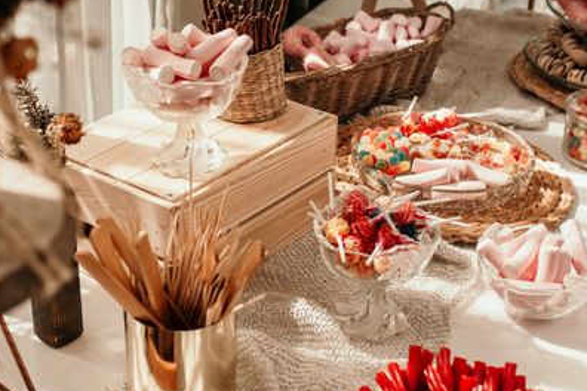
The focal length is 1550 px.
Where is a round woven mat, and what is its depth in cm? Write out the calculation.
Pixel: (512, 209)
Edges: (337, 162), (574, 209)
Apparent span = sqrt((574 - 337)^2 + (209 - 162)^2) = 242 px
True span: about 34.8 cm
Depth = focal length * true span / apparent span = 1550 * 34.8 / 242 = 222.9 cm
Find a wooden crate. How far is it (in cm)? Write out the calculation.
Pixel: (242, 179)
Edges: (67, 176), (334, 162)
Apparent span = sqrt((334 - 67)^2 + (176 - 162)^2) = 267 px
True span: about 35.7 cm
Depth = focal length * true span / apparent span = 1550 * 35.7 / 267 = 207.2 cm
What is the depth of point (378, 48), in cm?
249.3
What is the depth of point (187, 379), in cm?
178.3
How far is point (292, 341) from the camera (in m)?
1.945
